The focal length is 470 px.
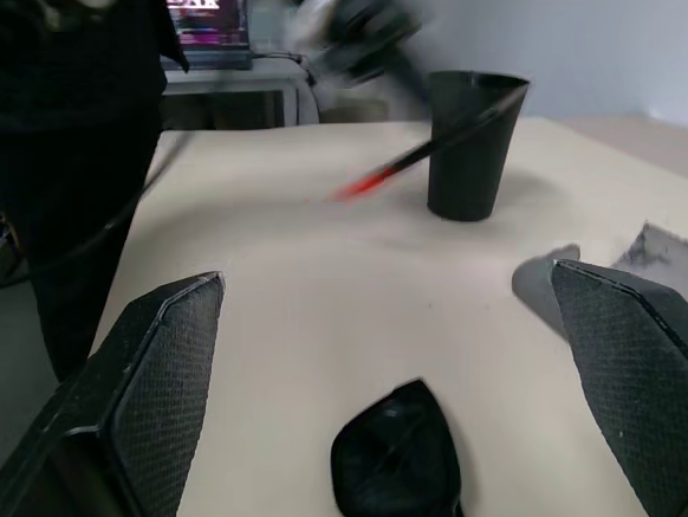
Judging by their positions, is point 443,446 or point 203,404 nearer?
point 203,404

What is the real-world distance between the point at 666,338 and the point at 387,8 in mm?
258

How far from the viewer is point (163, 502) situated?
0.067 metres

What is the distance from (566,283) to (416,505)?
0.392 ft

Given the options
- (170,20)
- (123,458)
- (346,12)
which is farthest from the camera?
(170,20)

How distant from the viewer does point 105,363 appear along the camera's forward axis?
63 mm

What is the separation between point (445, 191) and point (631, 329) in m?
0.331

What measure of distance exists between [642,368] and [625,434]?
0.012m

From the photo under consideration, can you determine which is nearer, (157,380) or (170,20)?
(157,380)

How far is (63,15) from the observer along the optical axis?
1.006 ft

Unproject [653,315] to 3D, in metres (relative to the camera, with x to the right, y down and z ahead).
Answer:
(0.048, 0.009, 0.070)

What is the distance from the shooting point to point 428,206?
1.409 ft

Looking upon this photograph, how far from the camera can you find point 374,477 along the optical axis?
183 mm

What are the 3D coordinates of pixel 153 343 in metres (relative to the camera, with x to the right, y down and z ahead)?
(-0.028, 0.012, 0.067)

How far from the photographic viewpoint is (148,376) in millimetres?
64

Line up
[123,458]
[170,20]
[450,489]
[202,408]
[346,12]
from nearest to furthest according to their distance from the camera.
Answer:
[123,458], [202,408], [450,489], [346,12], [170,20]

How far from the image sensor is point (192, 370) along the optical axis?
80 millimetres

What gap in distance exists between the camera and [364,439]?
0.195m

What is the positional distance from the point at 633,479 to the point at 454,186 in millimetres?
333

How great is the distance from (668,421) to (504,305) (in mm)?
250

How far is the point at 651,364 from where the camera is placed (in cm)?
6.9

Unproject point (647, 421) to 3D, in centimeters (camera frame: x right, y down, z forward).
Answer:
(4.6, 2.5, 7.0)
